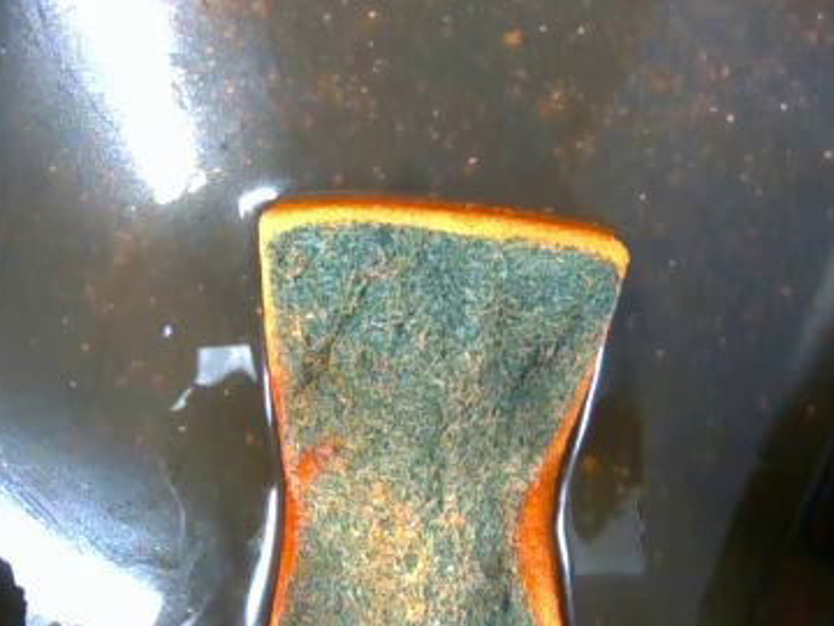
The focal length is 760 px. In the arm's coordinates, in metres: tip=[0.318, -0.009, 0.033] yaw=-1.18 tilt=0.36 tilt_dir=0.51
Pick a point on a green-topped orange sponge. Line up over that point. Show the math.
Green-topped orange sponge: at (439, 464)
Going straight down, the gripper lands at: (394, 532)
Offset right in the image ≈ 0.006 m
Offset up in the image ≈ 0.010 m
Image right, in the arm's axes = (cos(yaw), sin(yaw)) = (cos(-1.18), sin(-1.18)) = (0.381, -0.925)
Image up, in the arm's axes = (-sin(yaw), cos(yaw)) = (0.925, 0.381)
Move = offset right × image right + offset up × image up = 0.006 × (0.381, -0.925) + 0.010 × (0.925, 0.381) = (0.012, -0.002) m
Target = tip + move = (0.318, -0.009) + (0.012, -0.002) = (0.330, -0.011) m
Distance to move = √(0.012² + (-0.002)²) = 0.012 m
Lined up before moving (within 0.02 m)? 0.012 < 0.02, so yes
